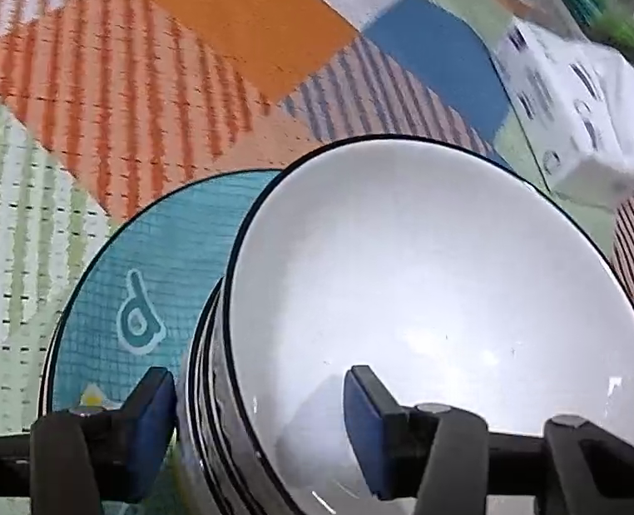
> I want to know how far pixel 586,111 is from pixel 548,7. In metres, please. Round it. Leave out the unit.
0.19
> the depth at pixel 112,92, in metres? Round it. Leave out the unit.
0.28
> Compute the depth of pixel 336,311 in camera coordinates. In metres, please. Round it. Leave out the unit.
0.18
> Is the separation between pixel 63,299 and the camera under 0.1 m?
No
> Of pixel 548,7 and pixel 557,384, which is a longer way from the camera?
pixel 548,7
